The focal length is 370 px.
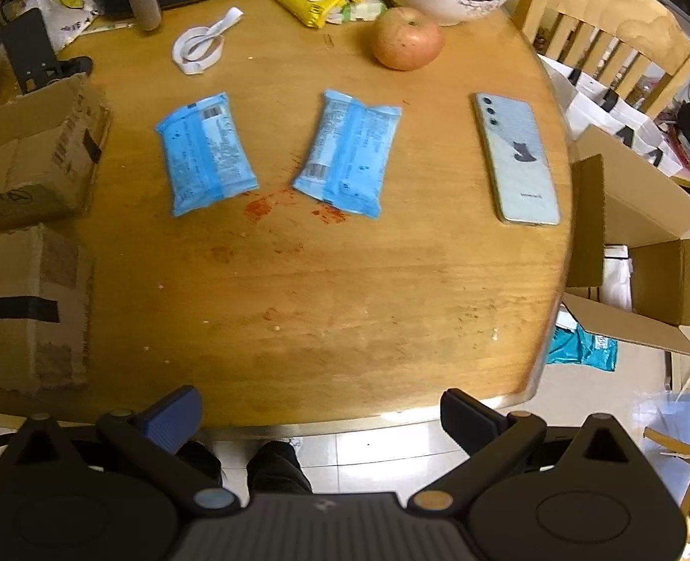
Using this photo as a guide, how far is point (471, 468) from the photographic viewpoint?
6.5cm

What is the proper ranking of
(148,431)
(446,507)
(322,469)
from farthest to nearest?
(322,469) > (148,431) > (446,507)

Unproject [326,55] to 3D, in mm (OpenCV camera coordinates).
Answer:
(-17, -256, 369)

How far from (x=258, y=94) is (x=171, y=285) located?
214 millimetres

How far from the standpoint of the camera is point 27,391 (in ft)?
0.62

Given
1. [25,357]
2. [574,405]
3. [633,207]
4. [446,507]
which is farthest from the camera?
[574,405]

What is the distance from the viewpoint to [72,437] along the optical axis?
6.7cm

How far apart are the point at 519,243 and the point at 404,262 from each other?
121 millimetres

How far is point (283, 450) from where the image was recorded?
2.877 ft

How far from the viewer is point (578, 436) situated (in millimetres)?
69

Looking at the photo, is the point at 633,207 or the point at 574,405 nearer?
the point at 633,207

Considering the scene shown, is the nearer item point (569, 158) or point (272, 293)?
point (272, 293)

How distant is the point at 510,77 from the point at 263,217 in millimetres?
352

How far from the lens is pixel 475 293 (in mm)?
319

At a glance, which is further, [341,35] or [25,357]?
[341,35]

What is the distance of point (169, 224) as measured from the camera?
1.019ft

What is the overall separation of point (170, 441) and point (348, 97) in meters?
0.34

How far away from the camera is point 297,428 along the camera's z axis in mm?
282

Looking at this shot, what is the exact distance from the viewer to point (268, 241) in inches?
12.36

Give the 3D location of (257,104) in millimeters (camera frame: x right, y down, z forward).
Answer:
(-87, -181, 346)

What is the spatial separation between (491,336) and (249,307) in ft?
0.69

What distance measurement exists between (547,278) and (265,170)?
0.29 meters

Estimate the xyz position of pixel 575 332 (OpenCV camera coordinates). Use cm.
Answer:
(46.0, 9.6, 63.8)
